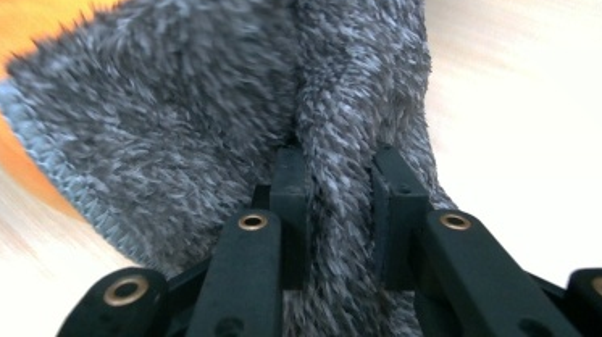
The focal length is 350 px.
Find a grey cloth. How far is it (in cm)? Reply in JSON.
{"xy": [336, 150], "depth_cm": 8.3}
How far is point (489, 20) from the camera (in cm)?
24.2
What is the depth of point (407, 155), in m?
0.102
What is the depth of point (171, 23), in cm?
8.3
